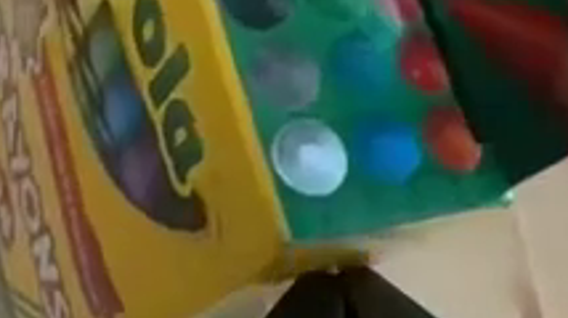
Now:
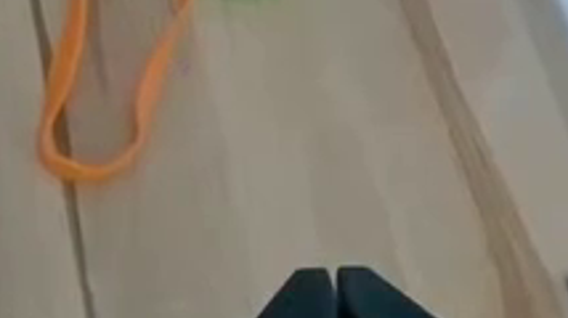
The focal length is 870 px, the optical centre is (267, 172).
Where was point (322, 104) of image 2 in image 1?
hidden
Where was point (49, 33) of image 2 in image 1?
out of view
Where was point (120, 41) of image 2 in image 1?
out of view
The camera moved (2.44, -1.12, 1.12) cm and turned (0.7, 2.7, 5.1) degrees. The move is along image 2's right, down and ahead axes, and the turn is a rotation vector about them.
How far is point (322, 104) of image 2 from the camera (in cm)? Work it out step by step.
Match in image 1: hidden, so can't triangulate
Depth ~ 23.8 cm
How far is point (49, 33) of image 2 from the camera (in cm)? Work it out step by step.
Match in image 1: out of view, so can't triangulate
Depth ~ 20.4 cm
